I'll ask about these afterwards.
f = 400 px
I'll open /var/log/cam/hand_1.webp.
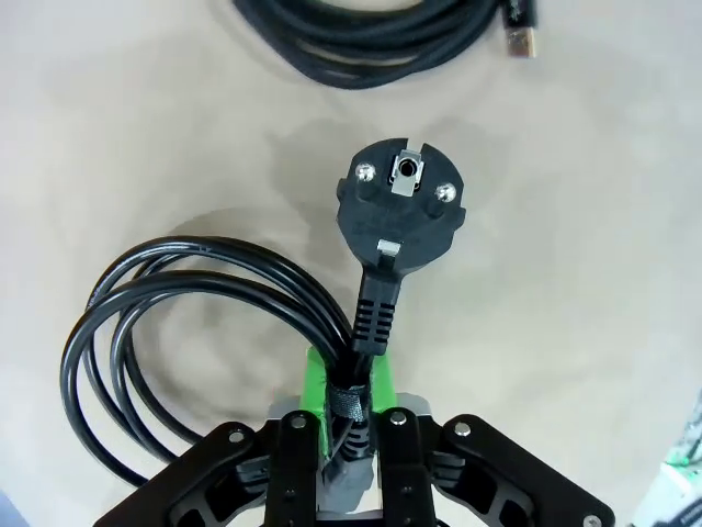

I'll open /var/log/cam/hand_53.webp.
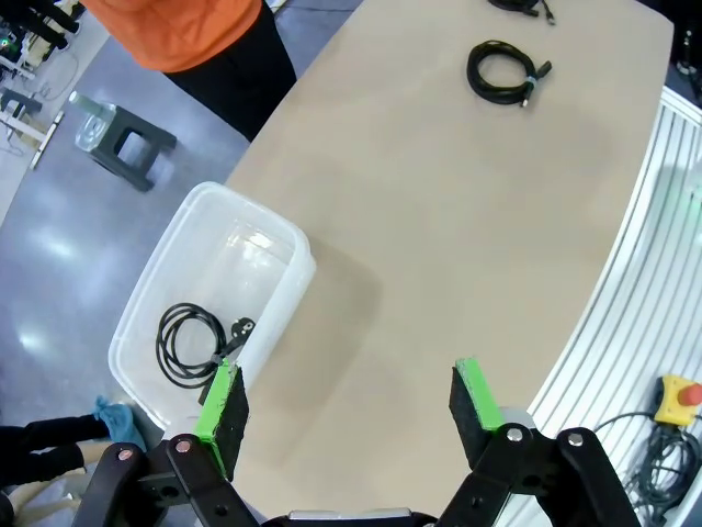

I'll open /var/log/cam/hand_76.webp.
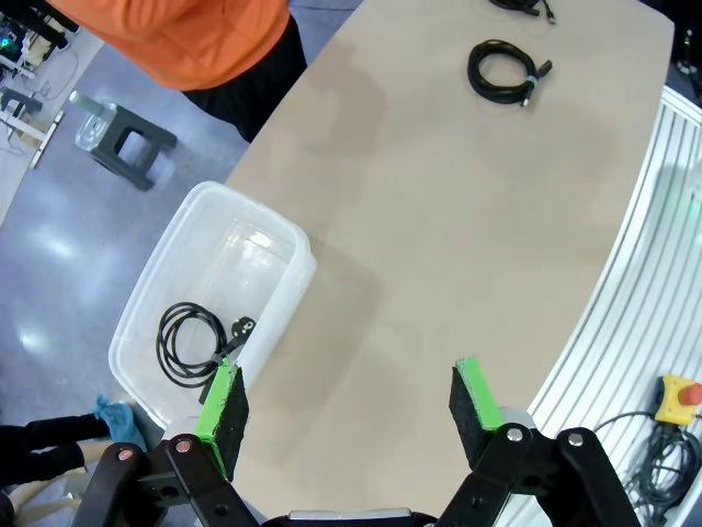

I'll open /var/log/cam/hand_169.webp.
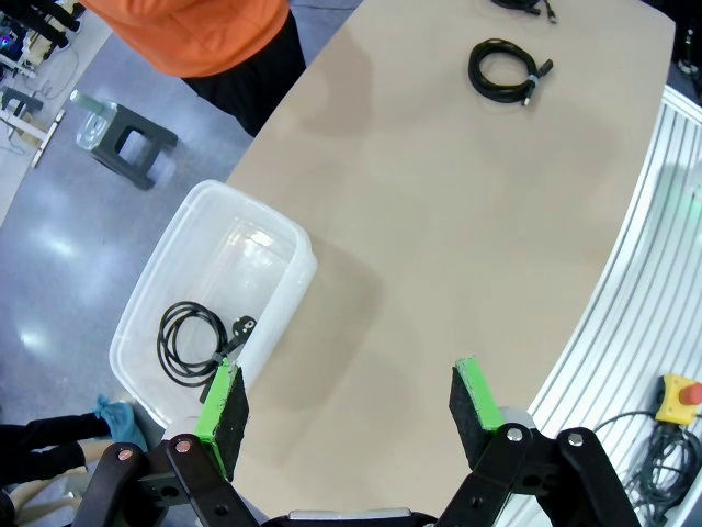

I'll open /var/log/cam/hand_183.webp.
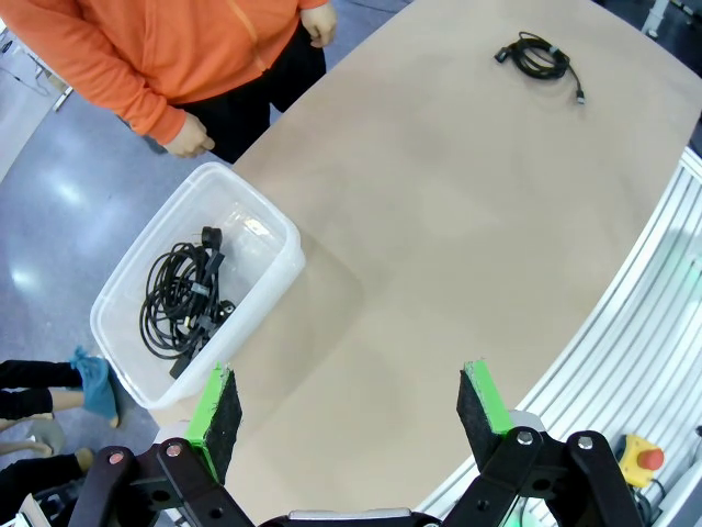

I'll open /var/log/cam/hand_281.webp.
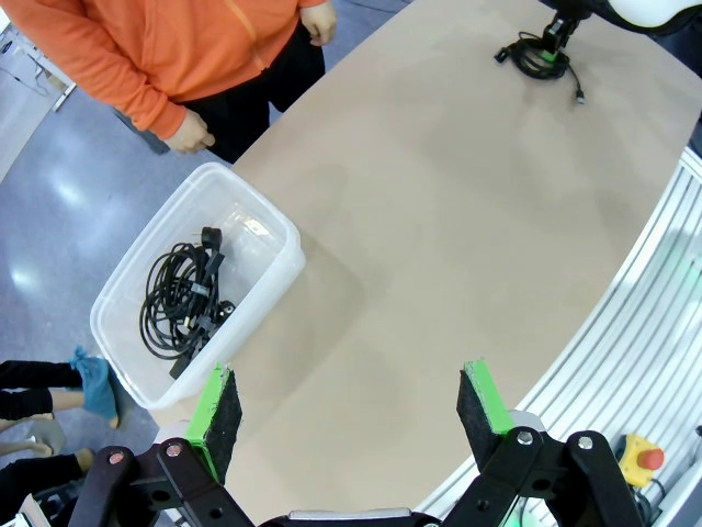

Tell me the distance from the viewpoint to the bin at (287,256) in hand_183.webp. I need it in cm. 48 centimetres.
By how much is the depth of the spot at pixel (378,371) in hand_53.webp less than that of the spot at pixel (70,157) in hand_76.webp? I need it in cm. 161 centimetres.
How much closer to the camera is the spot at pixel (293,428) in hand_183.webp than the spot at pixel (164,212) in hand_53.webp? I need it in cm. 127 centimetres.
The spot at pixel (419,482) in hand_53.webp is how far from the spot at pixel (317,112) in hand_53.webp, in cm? 61 centimetres.
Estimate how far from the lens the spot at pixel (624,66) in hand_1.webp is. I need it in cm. 14 centimetres.
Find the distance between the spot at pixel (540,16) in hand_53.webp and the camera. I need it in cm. 58 centimetres.
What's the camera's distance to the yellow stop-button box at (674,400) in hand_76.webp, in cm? 48 centimetres.
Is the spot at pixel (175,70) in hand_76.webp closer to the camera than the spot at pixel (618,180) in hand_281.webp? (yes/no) No.
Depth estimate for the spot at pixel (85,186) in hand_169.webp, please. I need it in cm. 203 centimetres.
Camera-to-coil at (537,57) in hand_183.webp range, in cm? 60 centimetres.
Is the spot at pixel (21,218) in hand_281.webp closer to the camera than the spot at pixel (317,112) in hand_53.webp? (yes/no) No.
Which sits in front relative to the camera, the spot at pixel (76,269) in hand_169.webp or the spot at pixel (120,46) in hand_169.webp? The spot at pixel (76,269) in hand_169.webp.
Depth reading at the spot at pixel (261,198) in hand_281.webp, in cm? 50 centimetres.
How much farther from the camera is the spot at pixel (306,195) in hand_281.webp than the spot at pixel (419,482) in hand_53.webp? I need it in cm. 13 centimetres.
